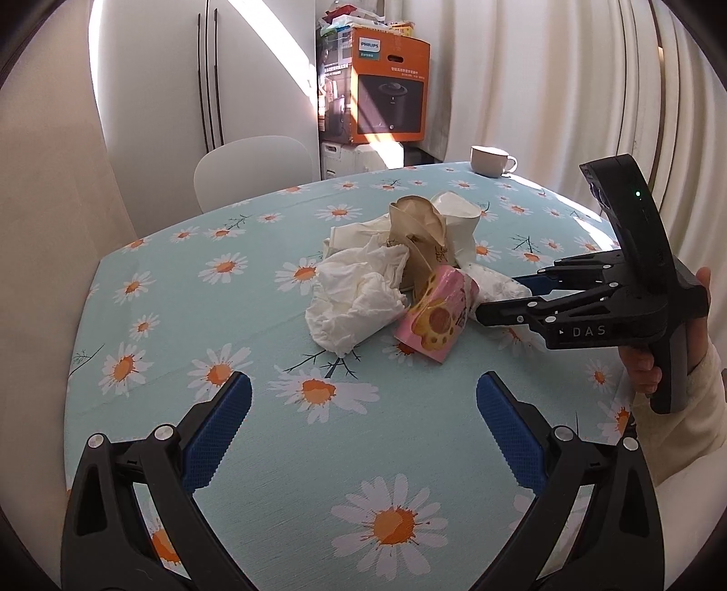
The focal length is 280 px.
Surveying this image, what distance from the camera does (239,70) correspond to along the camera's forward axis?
30.24 inches

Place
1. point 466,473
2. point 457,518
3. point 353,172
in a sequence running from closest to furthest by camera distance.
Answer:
point 457,518
point 466,473
point 353,172

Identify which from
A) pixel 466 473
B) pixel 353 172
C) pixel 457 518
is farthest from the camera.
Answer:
pixel 353 172

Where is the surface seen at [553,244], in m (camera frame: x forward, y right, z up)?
(0.347, 0.289, 0.078)

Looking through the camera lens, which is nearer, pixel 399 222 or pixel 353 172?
pixel 399 222

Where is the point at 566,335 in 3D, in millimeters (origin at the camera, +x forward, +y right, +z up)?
(128, 116, -23)

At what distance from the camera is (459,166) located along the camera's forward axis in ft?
2.239

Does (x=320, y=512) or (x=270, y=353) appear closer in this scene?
(x=320, y=512)

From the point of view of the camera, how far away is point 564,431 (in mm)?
62

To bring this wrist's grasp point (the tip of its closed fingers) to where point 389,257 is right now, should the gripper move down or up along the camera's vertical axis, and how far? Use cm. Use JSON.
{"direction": "up", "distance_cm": 6.3}

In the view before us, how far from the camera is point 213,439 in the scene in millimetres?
75

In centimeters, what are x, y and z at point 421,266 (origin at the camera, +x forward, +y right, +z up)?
(20.4, 4.4, 2.2)

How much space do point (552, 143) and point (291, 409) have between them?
1.126 meters

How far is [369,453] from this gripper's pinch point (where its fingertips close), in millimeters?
58

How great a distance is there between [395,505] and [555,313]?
5.55 inches

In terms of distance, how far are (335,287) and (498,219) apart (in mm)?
342

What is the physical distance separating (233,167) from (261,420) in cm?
80.6

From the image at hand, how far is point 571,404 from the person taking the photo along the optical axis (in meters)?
0.156

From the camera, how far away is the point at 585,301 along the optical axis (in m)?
0.136

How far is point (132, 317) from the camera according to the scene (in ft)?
0.729

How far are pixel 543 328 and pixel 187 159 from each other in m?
1.244

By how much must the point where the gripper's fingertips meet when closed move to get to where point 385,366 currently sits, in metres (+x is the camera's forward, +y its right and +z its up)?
(0.062, 0.017, -0.015)

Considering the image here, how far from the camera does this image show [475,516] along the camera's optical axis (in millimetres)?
108

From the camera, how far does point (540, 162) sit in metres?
0.825

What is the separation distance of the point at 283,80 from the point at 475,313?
1.256 metres

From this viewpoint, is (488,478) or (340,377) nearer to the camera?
(488,478)

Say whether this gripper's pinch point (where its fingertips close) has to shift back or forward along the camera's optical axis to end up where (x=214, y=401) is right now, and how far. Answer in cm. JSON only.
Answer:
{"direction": "back", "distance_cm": 4.6}
